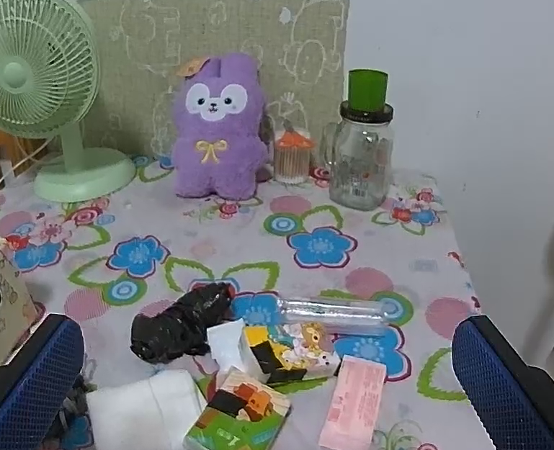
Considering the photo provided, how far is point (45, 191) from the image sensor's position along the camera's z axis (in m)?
0.628

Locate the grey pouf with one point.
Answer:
(77,401)

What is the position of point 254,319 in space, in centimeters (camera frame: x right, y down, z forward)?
(-2.2, 9.3, 43.0)

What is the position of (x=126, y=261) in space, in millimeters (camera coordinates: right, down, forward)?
(-177, 44, 503)

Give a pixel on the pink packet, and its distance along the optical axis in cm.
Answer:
(354, 405), 33.3 cm

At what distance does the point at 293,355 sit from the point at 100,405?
0.161 m

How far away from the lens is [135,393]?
31.6 cm

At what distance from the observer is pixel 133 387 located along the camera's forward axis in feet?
1.052

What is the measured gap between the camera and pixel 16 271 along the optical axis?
0.369m

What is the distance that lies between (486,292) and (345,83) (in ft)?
1.708

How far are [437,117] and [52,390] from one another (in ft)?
2.291

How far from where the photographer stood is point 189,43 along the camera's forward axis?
660 millimetres

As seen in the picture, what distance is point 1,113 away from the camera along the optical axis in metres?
0.506

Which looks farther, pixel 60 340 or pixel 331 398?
pixel 331 398

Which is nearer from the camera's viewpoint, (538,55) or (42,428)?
(42,428)

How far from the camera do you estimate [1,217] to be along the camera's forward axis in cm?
57.3

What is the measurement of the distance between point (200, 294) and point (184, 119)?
0.312 meters

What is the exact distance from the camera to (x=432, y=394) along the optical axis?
1.140 ft

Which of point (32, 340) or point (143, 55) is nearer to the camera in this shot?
point (32, 340)
